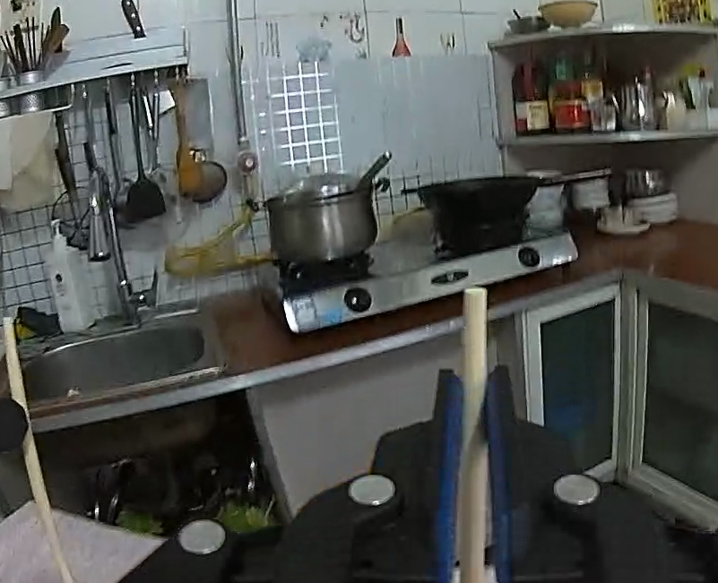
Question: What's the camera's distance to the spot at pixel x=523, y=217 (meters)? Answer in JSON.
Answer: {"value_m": 1.34}

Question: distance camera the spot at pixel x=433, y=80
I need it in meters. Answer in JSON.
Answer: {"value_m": 1.59}

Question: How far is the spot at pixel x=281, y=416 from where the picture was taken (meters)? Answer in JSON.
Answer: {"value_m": 1.05}

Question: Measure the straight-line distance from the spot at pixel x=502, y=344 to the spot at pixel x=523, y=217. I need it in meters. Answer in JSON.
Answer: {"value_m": 0.34}

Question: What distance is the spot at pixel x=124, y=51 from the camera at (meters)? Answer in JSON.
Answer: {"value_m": 1.25}

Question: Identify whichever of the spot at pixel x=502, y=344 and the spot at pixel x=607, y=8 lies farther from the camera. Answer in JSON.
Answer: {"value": "spot at pixel x=607, y=8"}

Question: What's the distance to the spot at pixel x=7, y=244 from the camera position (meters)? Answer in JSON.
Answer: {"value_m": 1.29}

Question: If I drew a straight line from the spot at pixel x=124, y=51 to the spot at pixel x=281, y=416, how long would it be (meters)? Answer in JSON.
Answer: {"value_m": 0.98}

